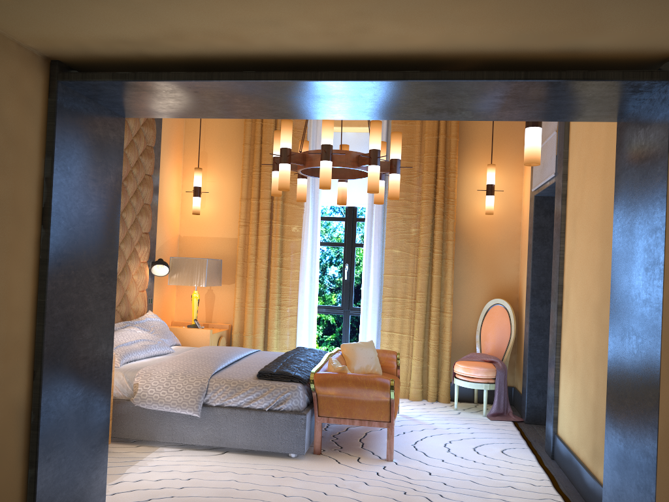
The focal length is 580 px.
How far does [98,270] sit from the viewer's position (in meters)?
2.85

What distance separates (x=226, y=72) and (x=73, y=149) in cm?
81

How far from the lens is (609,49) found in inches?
82.2

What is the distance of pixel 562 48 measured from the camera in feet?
6.88

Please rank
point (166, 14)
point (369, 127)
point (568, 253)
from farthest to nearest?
point (369, 127)
point (568, 253)
point (166, 14)

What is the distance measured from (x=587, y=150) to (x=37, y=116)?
11.0 ft

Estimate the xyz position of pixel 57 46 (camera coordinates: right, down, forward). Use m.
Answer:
(-1.10, -0.86, 2.31)

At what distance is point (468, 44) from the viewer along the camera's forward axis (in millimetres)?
2106

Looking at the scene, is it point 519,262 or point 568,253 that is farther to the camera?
point 519,262

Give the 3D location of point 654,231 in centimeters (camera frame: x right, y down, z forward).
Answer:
(122, -12, 221)

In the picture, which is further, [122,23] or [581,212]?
[581,212]

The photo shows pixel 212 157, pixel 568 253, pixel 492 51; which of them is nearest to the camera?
pixel 492 51

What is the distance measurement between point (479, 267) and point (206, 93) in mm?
4452

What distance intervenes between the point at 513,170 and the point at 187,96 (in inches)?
180

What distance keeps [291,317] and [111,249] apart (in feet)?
12.0

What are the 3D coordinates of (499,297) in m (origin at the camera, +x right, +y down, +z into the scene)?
(1.80, 0.38, 6.32)

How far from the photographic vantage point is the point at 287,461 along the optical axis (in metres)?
4.07

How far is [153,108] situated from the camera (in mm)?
2824

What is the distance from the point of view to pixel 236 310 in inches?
257

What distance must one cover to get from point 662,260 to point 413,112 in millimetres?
1225

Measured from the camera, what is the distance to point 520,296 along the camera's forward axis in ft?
20.4

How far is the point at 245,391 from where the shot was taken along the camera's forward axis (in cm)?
417
